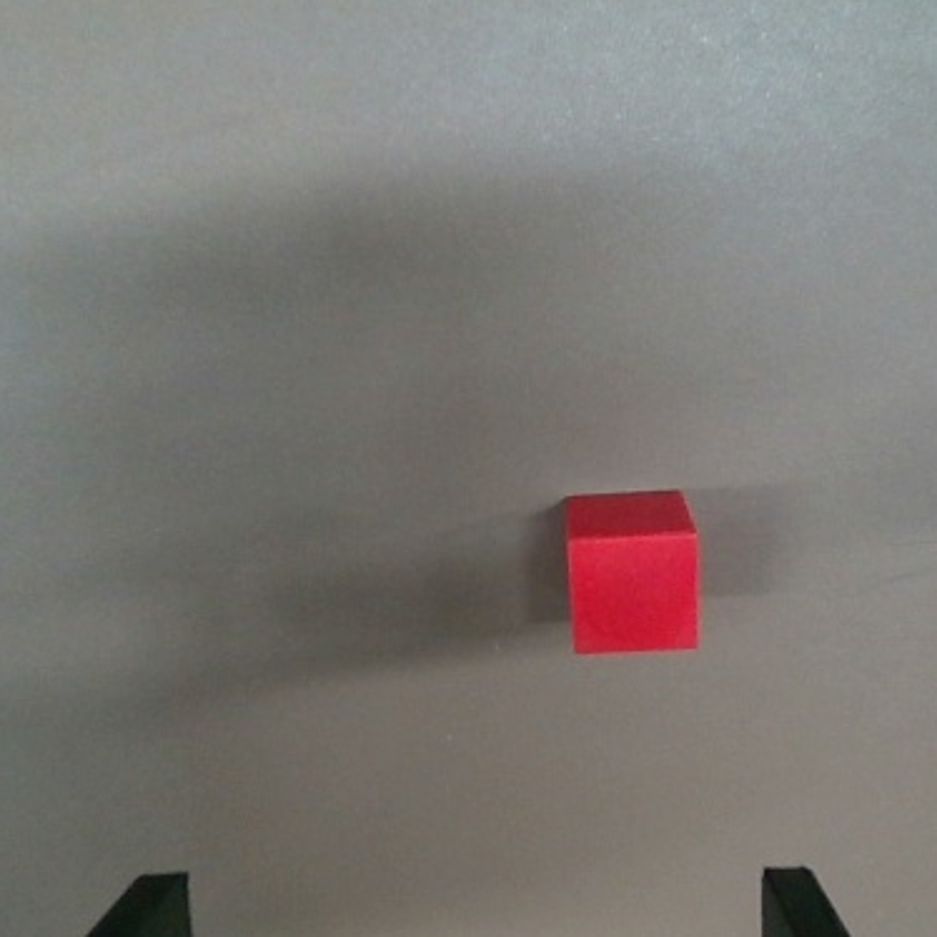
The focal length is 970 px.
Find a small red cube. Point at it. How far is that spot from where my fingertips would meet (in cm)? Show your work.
Where the fingertips would meet: pixel (478, 885), depth ≈ 16.4 cm
Small red cube: pixel (632, 542), depth ≈ 26.3 cm
Forward = object depth - fingertip depth = 26.3 - 16.4 = 9.9 cm
Right of the fingertips ≈ 3.5 cm
Down from the fingertips ≈ -5.7 cm
Distance = √(forward² + right² + down²) = √(9.9² + 3.5² + (-5.7)²) = 11.9 cm
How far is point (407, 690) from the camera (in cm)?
31.7
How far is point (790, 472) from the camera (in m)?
0.289
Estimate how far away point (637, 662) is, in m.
0.313
